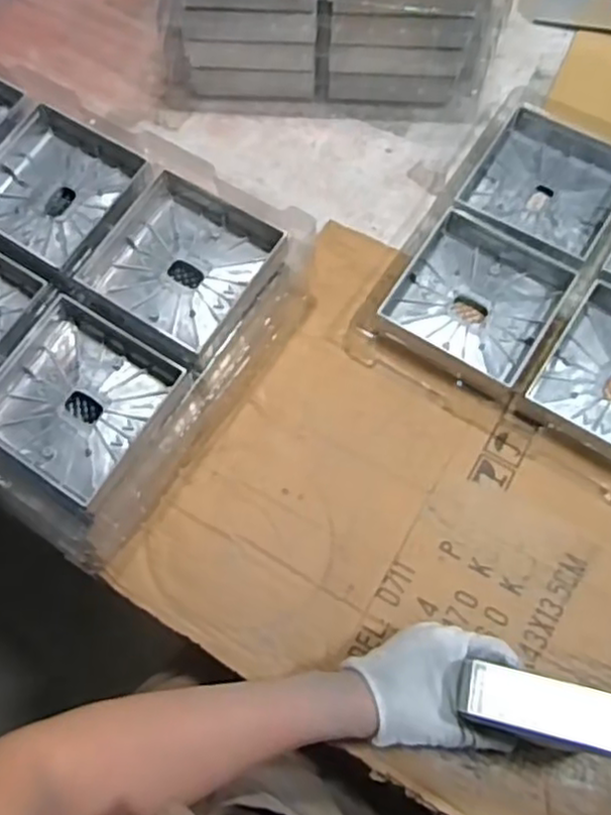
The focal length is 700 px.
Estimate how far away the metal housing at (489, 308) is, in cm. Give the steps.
Edge pixels: (415, 259), (541, 330)
Real span: about 13.6 cm
Apparent span = sqrt((541 - 415)^2 + (330 - 259)^2) = 145 px
Depth = focal length * real span / apparent span = 700 * 13.6 / 145 = 65.7 cm
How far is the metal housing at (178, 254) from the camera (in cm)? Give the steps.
Edge pixels: (244, 212), (148, 336)
Real span: about 13.5 cm
Apparent span = sqrt((244 - 148)^2 + (336 - 212)^2) = 157 px
Depth = focal length * real span / apparent span = 700 * 13.5 / 157 = 60.2 cm
